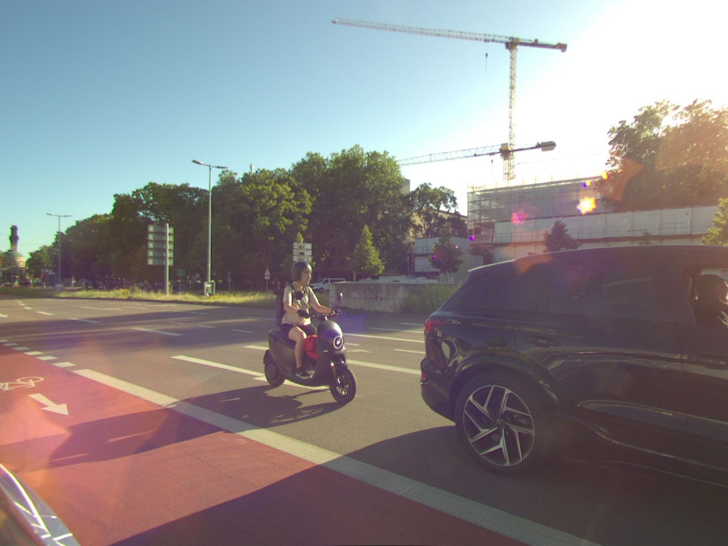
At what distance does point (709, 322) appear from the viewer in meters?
2.54

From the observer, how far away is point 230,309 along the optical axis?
22456 mm

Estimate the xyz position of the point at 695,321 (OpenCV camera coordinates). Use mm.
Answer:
(2018, 284, 2665)

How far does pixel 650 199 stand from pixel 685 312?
55935 mm

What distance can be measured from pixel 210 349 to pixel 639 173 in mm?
58302

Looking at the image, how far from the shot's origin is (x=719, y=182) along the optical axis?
46.5 metres

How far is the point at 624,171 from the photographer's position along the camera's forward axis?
169ft

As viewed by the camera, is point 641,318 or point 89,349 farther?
point 89,349

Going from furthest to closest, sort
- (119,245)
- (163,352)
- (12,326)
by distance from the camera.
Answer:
1. (119,245)
2. (12,326)
3. (163,352)

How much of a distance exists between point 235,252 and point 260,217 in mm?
5862

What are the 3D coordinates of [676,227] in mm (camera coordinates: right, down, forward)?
(29372, -4124, 41256)

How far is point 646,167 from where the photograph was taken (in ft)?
163

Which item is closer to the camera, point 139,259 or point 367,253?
point 367,253

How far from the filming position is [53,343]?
11.4 m

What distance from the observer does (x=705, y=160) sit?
45370mm

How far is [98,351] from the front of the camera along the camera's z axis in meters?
9.80

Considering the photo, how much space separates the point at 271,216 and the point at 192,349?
192 ft

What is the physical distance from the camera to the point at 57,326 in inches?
609

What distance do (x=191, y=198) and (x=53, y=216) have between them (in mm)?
28857

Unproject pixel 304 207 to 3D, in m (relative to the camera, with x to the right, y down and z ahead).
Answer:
(-9.74, -10.41, 74.68)

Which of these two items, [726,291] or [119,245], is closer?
[726,291]

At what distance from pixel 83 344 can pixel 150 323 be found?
205 inches

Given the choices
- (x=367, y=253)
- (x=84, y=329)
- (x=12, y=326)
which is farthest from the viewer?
(x=367, y=253)
